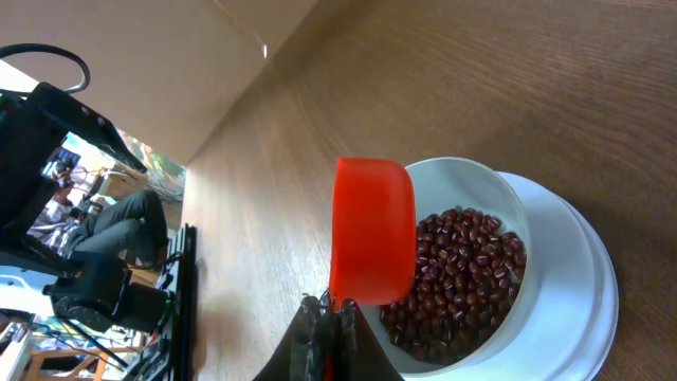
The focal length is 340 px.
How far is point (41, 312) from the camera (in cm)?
41.3
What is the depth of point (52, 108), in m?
0.256
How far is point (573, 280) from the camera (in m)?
0.168
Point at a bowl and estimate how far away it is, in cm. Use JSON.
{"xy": [455, 181], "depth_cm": 20.8}
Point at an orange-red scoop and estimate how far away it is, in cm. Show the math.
Position in the image: (374, 215)
Endpoints: (332, 231), (415, 235)
Apparent span = sqrt((415 - 332)^2 + (235 - 231)^2) = 83 px
Real span: about 2.7 cm
Depth = focal length * real span / apparent span = 340 * 2.7 / 83 = 11.1 cm
